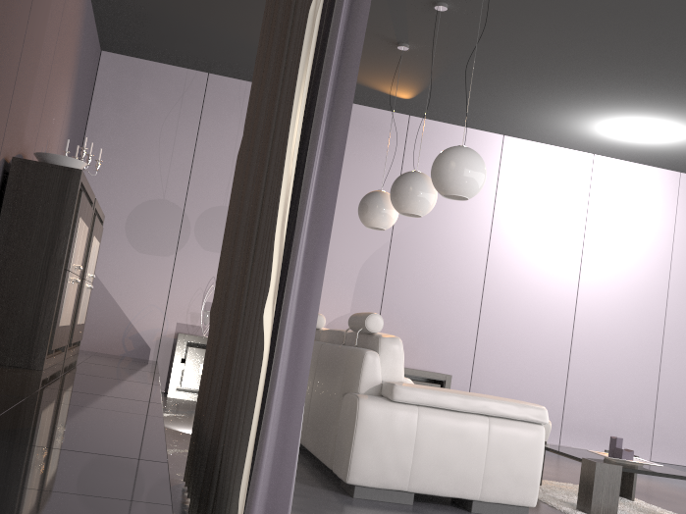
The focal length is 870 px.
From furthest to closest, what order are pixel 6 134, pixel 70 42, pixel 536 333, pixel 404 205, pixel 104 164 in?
pixel 536 333 → pixel 104 164 → pixel 70 42 → pixel 404 205 → pixel 6 134

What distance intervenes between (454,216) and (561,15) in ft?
10.5

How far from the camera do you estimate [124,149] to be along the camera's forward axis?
26.1 feet

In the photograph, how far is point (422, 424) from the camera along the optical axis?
4.01 m

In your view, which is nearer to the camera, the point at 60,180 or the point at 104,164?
the point at 60,180

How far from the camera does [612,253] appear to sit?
893 centimetres

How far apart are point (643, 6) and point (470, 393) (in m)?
2.79

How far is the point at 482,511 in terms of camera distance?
13.4 ft

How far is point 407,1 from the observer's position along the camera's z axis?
5794 mm

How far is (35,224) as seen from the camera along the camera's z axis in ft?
14.9

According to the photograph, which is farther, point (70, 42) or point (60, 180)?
point (70, 42)

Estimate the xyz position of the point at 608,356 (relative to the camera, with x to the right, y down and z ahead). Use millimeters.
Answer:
(2685, 1004, 8844)

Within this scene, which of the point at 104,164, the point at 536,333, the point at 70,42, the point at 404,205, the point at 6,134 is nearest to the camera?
the point at 6,134

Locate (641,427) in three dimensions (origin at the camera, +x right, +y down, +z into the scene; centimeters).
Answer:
(301, 172, 886)

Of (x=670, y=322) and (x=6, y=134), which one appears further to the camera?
(x=670, y=322)

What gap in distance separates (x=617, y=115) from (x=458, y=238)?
1.93 metres

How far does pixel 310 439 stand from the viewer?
4.82 m

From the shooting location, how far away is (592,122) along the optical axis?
7.86m

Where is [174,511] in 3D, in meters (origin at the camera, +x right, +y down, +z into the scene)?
(-0.60, 0.90, 3.09)

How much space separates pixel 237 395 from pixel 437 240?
6.48m

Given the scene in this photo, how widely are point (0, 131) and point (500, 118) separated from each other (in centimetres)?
507

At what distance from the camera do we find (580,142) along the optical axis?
8.60 meters

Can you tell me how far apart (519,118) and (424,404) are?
15.4ft
